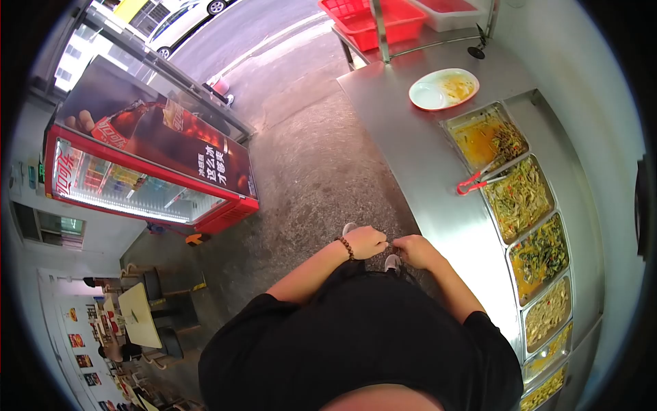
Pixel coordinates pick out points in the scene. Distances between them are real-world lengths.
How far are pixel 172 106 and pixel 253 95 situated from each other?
4.402 ft

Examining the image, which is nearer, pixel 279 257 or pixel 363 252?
pixel 363 252

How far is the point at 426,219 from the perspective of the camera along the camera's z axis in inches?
24.42

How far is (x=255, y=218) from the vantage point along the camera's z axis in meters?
1.747

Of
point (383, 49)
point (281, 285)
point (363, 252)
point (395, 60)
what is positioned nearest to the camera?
point (281, 285)

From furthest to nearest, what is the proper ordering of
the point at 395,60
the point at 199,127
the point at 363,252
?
1. the point at 199,127
2. the point at 395,60
3. the point at 363,252

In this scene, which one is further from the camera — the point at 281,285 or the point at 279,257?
the point at 279,257

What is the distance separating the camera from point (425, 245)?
0.458 metres

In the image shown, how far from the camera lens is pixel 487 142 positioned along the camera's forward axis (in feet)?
2.023

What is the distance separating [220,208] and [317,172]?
31.52 inches

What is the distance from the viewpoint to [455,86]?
643 mm

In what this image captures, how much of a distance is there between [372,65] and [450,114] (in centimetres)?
40.6

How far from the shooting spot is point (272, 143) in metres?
1.807

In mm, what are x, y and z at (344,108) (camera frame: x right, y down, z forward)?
(131, -861, 1669)

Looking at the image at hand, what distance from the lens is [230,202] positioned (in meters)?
1.429

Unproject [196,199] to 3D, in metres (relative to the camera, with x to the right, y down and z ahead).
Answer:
(-1.129, -0.070, 1.527)

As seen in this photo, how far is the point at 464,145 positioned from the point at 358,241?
567mm

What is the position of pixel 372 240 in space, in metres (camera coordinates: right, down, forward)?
(0.098, 0.074, 0.469)

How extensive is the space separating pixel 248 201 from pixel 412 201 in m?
1.223

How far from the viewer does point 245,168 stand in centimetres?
167.8

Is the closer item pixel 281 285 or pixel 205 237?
pixel 281 285

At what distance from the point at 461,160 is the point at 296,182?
1.266 meters

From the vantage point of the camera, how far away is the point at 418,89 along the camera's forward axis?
0.632 m
